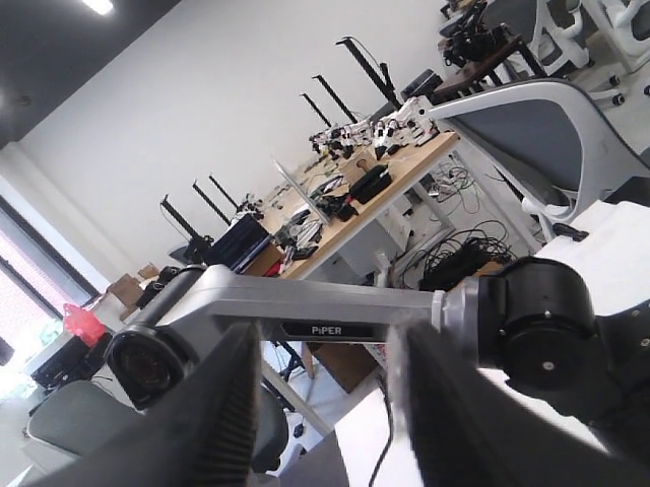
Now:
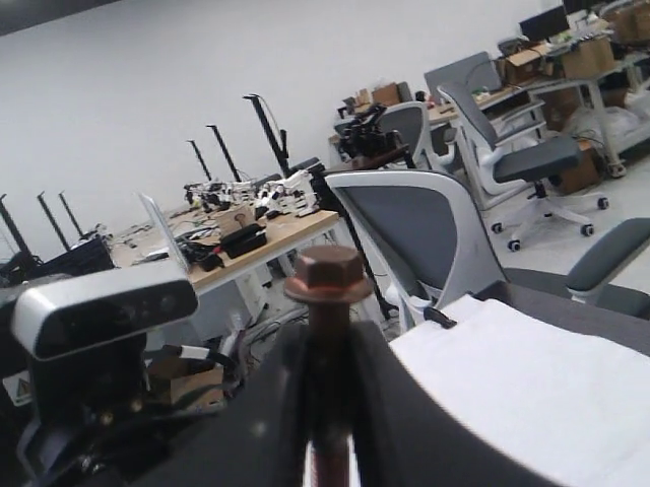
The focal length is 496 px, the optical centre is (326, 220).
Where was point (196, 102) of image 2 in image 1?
[297, 55]
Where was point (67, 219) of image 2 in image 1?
[222, 197]
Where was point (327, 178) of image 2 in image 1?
[430, 111]
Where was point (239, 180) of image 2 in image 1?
[355, 121]
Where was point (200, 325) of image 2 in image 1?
[356, 264]
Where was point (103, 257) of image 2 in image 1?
[256, 229]
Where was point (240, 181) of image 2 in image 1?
[356, 122]
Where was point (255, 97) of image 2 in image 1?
[348, 40]
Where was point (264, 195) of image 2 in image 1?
[380, 134]
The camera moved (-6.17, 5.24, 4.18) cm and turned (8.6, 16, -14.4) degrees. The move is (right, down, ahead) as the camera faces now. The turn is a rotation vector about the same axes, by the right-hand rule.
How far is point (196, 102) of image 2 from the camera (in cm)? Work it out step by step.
Same point in image 1: (297, 55)
Lens distortion: small
Without the rotation = (297, 55) rotated by (-8.6, -16, 14.4) degrees = (191, 109)
Parallax in y = 109 - 102 = 7 px, too small to triangulate
Depth ~ 458.7 cm
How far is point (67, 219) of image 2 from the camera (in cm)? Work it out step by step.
Same point in image 1: (222, 197)
Lens distortion: small
Without the rotation = (222, 197) rotated by (-8.6, -16, 14.4) degrees = (66, 226)
Parallax in y = 226 - 219 = 7 px, too small to triangulate
Depth ~ 438.9 cm
